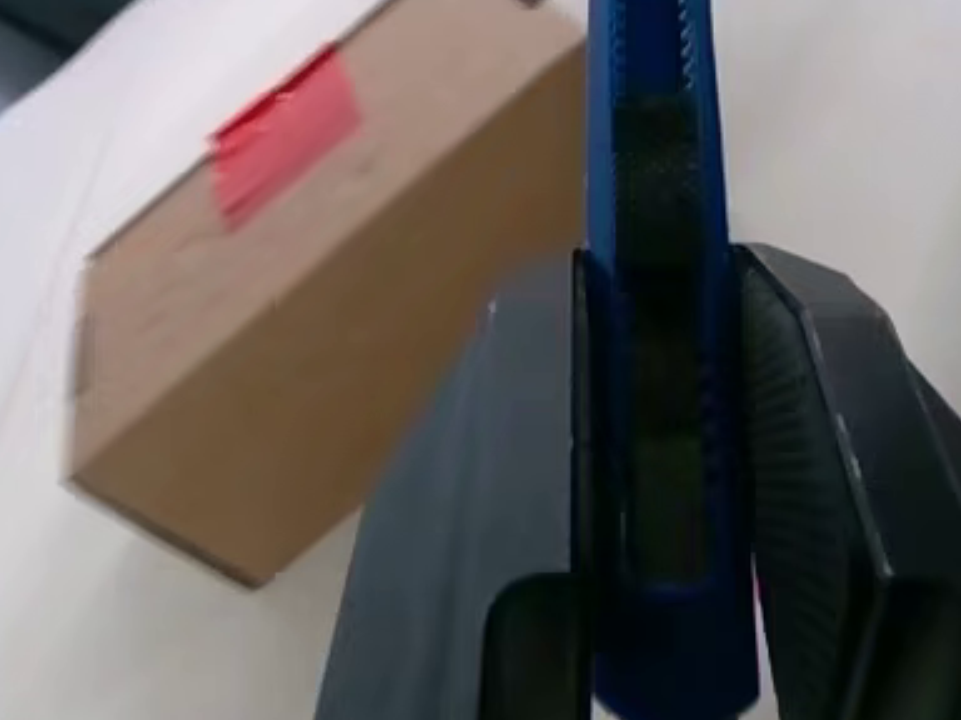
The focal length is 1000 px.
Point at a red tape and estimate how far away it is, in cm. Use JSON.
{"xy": [309, 113], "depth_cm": 27.7}
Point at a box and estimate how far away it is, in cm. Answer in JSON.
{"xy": [281, 311], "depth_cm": 22.5}
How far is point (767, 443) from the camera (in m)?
0.079
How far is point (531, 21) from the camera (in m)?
0.235
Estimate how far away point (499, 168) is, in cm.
22.7
